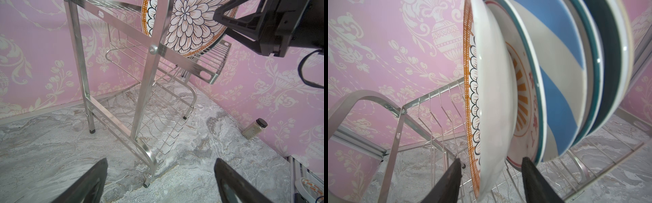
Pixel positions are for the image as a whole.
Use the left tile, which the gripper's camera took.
<question>Say whether the arm needs to shift left or right to align with the rack @ <144, 98>. Answer in a sentence.</question>
<answer>With respect to the fingers, the rack @ <144, 98> is located on the left.</answer>
<question>What's the forward offset of the rack @ <144, 98> from the fingertips along the tool axis? Answer in a sentence.</question>
<answer>Projected onto the approach axis, the distance from the fingertips to the rack @ <144, 98> comes to 8.9 cm.</answer>
